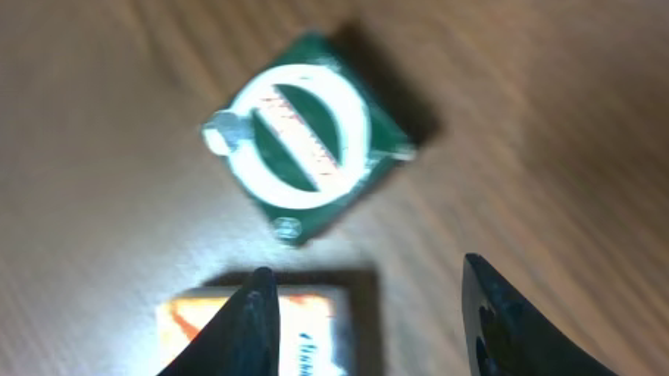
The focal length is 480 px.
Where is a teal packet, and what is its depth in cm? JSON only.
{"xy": [306, 137], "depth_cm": 18.4}
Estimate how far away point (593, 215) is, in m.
0.179
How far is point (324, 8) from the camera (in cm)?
21.3
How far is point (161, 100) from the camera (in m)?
0.231
